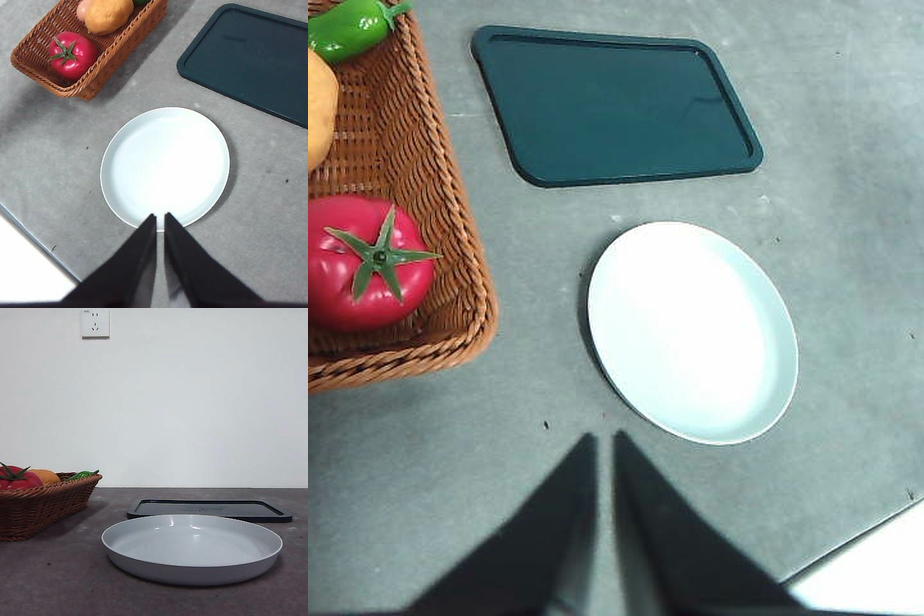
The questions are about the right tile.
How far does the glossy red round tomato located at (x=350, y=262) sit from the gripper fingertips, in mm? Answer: Approximately 231 millimetres.
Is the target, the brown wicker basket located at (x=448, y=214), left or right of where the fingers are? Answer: Pretty sure it's left.
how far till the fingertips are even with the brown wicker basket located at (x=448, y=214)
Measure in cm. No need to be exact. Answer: 26 centimetres ahead.
